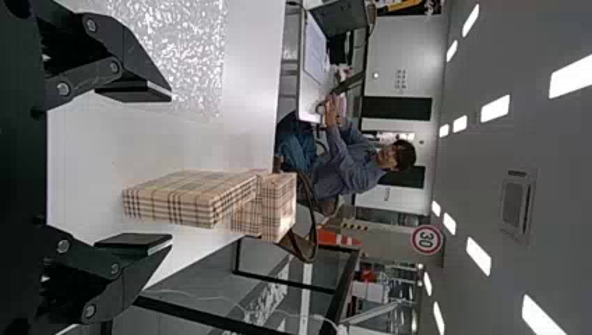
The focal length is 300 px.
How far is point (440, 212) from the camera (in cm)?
834.7
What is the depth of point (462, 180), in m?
6.383
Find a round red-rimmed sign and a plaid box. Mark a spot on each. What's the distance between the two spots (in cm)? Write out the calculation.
Round red-rimmed sign: at (426, 237), depth ≈ 461.0 cm
Plaid box: at (190, 198), depth ≈ 28.8 cm
Offset in the image plane ≈ 228.8 cm
Depth offset = 461.0 - 28.8 = 432.2 cm
Straight-line distance = √(offset in the image plane² + depth offset²) = √(228.8² + 432.2²) = 489.0 cm
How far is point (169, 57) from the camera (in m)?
0.312
